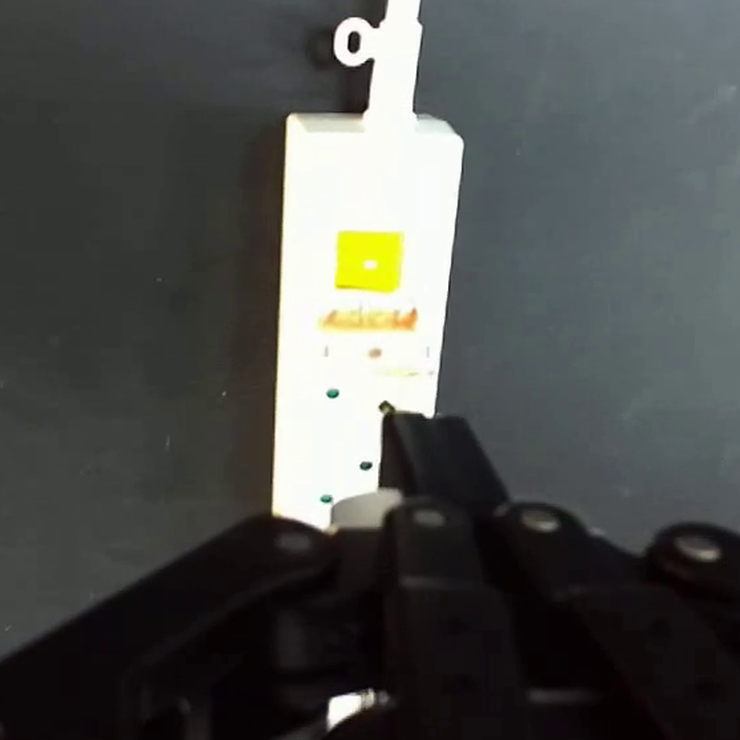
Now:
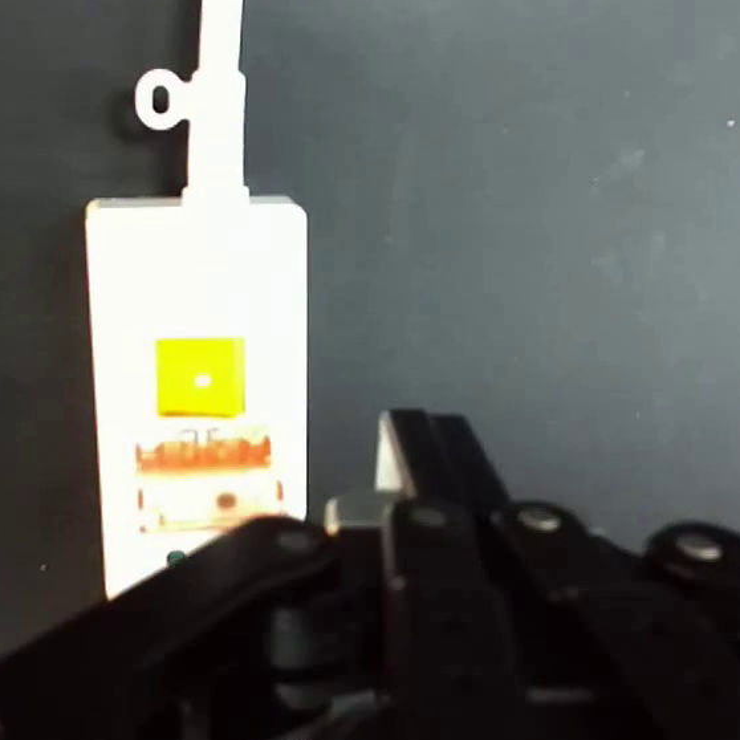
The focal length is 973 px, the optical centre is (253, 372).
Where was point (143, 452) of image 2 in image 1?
[320, 315]
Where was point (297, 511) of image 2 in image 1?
[432, 365]
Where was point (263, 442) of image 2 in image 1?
[411, 312]
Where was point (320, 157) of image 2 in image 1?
[470, 84]
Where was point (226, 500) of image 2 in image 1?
[376, 353]
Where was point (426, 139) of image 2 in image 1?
[557, 73]
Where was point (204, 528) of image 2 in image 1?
[360, 374]
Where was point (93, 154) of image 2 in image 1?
[290, 76]
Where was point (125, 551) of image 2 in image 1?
[298, 387]
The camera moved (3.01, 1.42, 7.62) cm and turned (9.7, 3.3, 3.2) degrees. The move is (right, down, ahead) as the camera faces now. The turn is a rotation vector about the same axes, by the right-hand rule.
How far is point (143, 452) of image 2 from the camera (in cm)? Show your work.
In image 1: (320, 315)
Lens distortion: small
Without the rotation = (320, 315) rotated by (-9.7, -3.3, -3.2) degrees = (265, 478)
Disparity in x = 265 − 143 = 122 px
Pixels from centre = 265 − 253 = 12 px
Depth = (focal length × move right − pixels from centre × move ahead) / disparity = (973 × 3.01 − 12 × 7.62) / 122 = (2928.73 − 91.44) / 122 = 2837.29 / 122 = 23.3 cm
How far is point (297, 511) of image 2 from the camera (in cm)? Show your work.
In image 1: (432, 365)
Lens distortion: small
Without the rotation = (432, 365) rotated by (-9.7, -3.3, -3.2) degrees = (380, 522)
Disparity in x = 380 − 297 = 83 px
Pixels from centre = 380 − 253 = 127 px
Depth = (focal length × move right − pixels from centre × move ahead) / disparity = (973 × 3.01 − 127 × 7.62) / 83 = (2928.73 − 967.74) / 83 = 1960.99 / 83 = 23.6 cm
